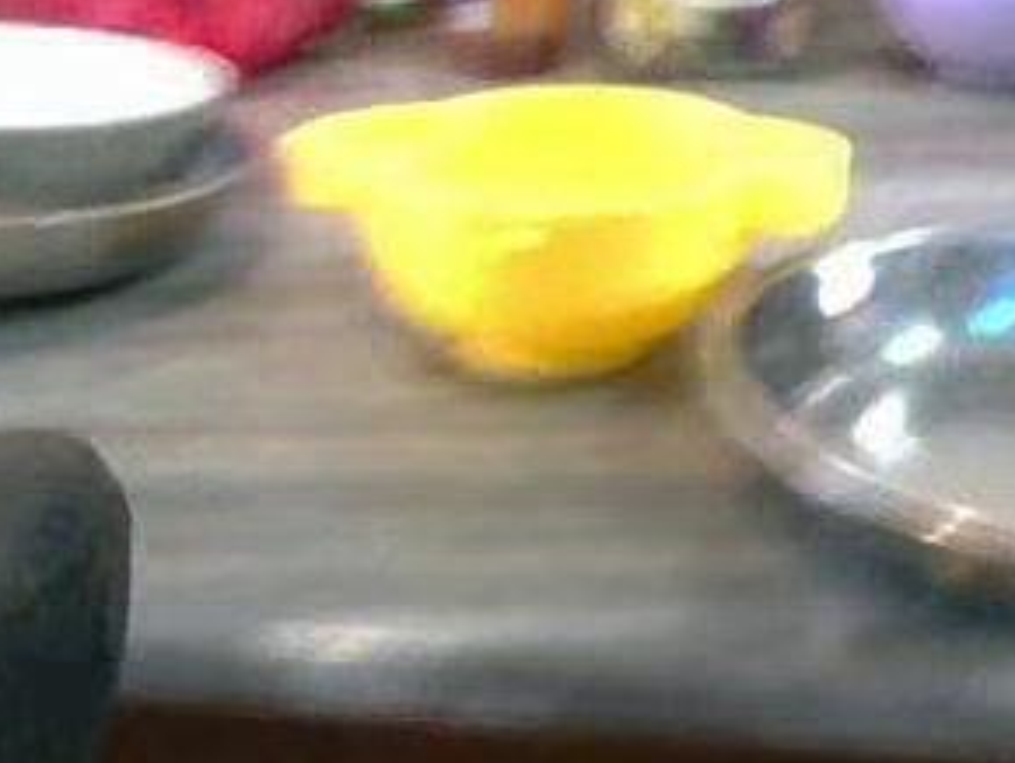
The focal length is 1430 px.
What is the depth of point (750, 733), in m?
0.292
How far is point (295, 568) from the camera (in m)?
0.316
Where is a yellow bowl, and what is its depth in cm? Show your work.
Location: (547, 229)
Edge pixels: (362, 232), (817, 232)
Apparent size = 817 - 362 = 455 px
Real size: about 12.0 cm
Depth = focal length * real size / apparent size = 1430 * 12.0 / 455 = 37.7 cm
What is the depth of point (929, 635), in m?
0.286
